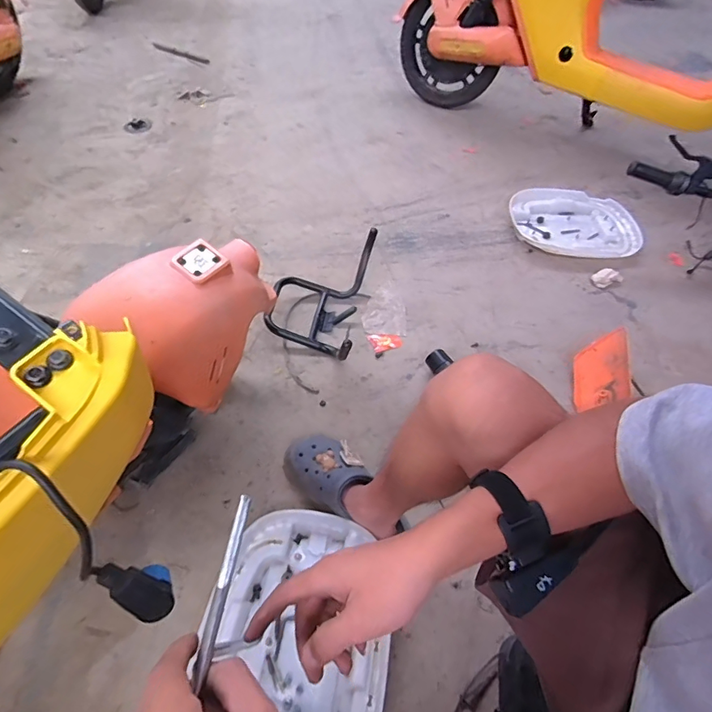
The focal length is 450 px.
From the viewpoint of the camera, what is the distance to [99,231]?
3.855ft

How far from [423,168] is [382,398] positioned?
2.932ft

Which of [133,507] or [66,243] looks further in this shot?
[66,243]

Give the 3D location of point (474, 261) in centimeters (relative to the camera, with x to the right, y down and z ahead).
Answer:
(31.7, -25.2, 120.0)

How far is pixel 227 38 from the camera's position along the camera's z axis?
192.7cm

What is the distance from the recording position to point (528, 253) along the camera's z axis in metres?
1.224

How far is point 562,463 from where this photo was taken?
13.87 inches

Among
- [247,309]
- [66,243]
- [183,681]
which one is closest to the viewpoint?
[183,681]

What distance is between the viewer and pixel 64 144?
139.9 centimetres

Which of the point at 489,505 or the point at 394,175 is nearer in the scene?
the point at 489,505

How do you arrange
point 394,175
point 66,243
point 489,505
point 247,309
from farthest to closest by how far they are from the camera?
point 394,175 > point 66,243 > point 247,309 > point 489,505

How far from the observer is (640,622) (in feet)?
1.195

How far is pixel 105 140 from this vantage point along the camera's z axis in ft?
4.681

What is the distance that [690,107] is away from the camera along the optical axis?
4.374 feet

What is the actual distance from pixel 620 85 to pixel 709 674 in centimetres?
159.5

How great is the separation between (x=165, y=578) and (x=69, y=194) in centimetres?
126.1

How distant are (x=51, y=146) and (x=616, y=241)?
171.9 cm

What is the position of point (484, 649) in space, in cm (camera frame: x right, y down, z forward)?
(19.7, 44.9, 68.6)

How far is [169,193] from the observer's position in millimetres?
1302

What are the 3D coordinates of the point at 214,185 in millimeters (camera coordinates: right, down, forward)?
(-425, -511, 1343)

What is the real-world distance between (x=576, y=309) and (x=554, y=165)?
2.110 ft

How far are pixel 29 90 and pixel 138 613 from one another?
6.389 feet

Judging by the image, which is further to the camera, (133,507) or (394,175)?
(394,175)
